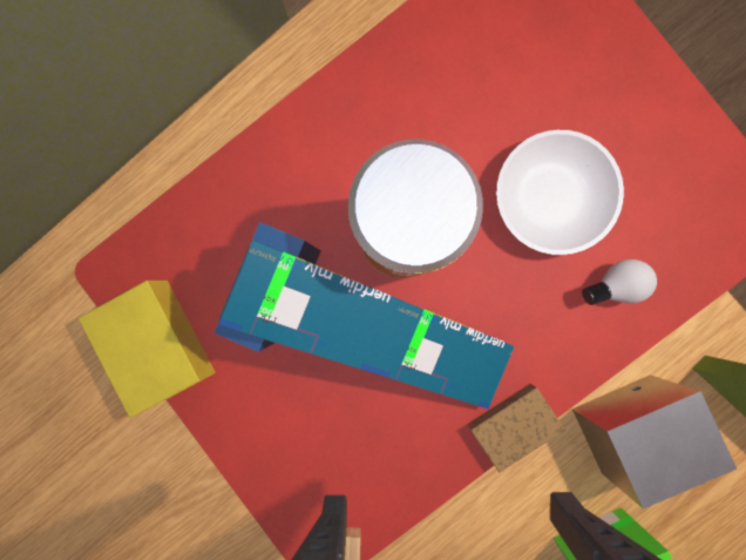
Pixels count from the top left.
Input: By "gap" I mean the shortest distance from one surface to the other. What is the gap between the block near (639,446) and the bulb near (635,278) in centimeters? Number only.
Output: 5.9
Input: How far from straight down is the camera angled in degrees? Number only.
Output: 1
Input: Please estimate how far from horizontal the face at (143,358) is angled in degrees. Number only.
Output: 0
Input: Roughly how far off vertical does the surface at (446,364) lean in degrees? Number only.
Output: 66
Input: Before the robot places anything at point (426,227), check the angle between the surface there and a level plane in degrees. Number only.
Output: 0
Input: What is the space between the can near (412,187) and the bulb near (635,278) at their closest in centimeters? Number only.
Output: 10.5
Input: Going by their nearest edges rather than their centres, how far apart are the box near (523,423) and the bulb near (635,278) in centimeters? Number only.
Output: 7.2
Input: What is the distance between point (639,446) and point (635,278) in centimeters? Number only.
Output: 11.1
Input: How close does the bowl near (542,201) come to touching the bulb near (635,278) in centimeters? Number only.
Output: 2.2
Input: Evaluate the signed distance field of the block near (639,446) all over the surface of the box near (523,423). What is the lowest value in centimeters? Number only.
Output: 1.5
